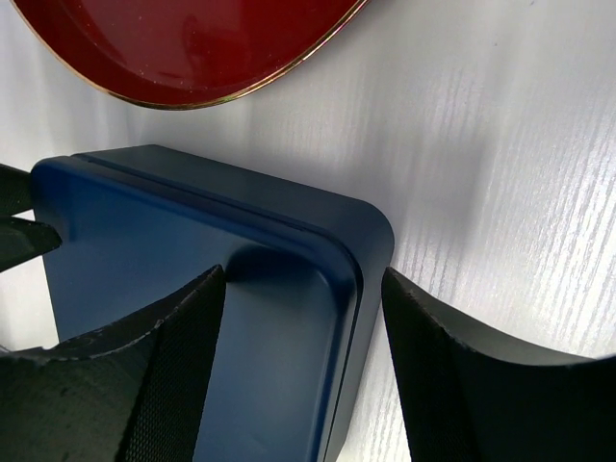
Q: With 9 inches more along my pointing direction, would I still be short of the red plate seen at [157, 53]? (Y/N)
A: N.
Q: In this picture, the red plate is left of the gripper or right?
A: Left.
